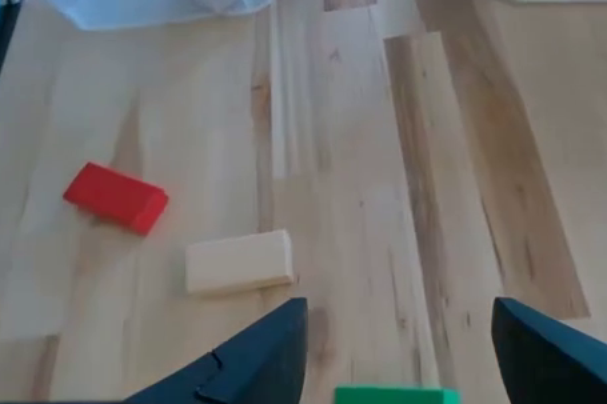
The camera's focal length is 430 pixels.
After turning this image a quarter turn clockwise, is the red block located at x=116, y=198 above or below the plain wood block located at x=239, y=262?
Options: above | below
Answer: above
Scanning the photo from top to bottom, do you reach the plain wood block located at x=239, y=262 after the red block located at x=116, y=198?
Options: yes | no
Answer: yes
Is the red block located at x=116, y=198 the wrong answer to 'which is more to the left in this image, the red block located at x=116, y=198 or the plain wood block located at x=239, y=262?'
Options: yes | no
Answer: no
